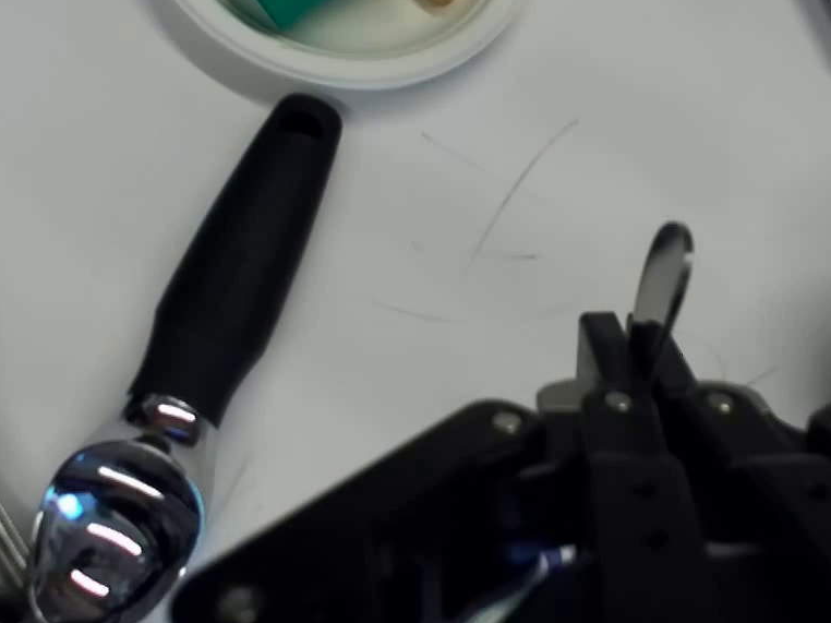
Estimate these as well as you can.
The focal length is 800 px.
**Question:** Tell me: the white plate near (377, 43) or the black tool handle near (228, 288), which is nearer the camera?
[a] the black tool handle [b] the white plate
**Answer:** [a]

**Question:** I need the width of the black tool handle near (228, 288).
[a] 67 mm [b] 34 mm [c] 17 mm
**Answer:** [b]

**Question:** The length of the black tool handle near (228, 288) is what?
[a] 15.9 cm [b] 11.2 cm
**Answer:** [b]

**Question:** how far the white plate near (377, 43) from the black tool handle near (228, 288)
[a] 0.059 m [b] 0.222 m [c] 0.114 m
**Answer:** [c]

